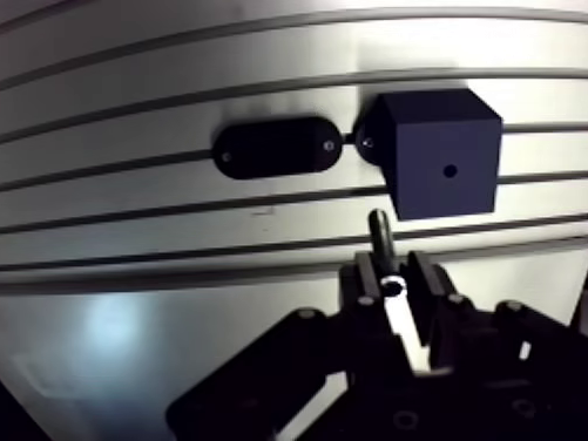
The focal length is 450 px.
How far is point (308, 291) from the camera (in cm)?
43.2
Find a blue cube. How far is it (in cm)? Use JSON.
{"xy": [440, 154], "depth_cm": 29.0}
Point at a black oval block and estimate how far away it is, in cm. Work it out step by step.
Location: (274, 147)
Opposite edges: (210, 153), (343, 141)
Size in the image = √((343 − 210)² + (153 − 141)²) = 134 px
Physical size ≈ 10.6 cm
Depth = focal length × physical size ÷ size in the image = 450 × 10.6 ÷ 134 = 35.6 cm
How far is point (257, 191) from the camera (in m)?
0.39
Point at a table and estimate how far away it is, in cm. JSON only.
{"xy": [110, 340], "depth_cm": 47.6}
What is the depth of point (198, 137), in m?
0.36
